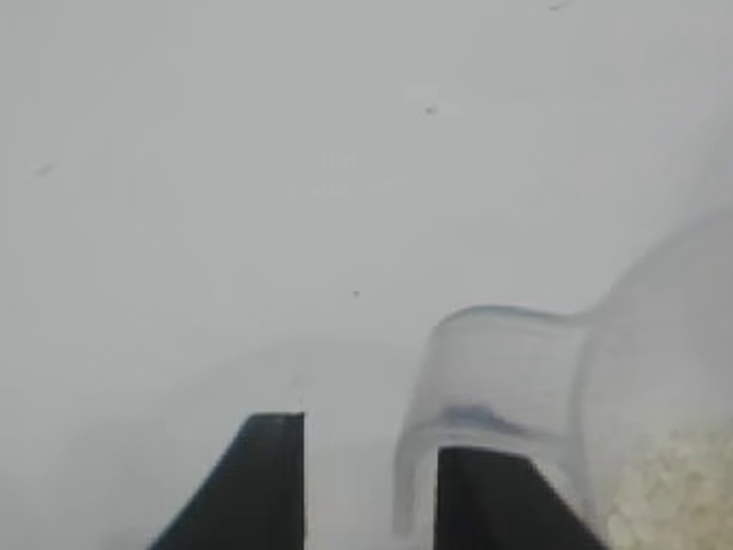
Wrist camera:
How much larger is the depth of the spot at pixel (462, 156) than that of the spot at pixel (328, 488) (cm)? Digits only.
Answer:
6.0
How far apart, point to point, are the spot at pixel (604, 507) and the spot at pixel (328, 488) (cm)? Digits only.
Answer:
5.1
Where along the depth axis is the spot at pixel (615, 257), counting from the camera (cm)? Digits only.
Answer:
24.5
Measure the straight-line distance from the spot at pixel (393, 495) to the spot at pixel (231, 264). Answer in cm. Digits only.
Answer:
7.4
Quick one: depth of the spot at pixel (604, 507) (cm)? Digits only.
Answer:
20.6
